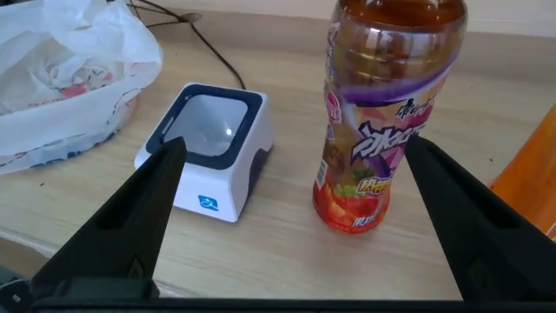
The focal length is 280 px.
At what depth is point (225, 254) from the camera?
0.798ft

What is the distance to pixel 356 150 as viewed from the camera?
0.167 metres

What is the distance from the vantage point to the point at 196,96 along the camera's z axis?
277mm

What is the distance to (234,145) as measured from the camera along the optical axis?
23.4 centimetres

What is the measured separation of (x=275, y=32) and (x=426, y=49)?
1.401ft

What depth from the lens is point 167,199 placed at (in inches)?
3.85

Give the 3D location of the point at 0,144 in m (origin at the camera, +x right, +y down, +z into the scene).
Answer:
(-0.283, -0.009, 0.286)

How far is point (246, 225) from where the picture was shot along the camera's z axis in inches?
10.18

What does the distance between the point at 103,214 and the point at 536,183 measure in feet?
0.686

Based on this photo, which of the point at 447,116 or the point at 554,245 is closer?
the point at 554,245

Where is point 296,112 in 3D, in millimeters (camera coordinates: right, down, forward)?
(24, -52, 356)

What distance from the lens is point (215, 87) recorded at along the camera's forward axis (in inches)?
11.13

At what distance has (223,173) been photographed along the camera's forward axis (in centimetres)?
21.9

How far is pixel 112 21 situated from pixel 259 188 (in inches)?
10.89

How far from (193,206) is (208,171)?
0.050m

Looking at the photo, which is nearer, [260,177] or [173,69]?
[260,177]
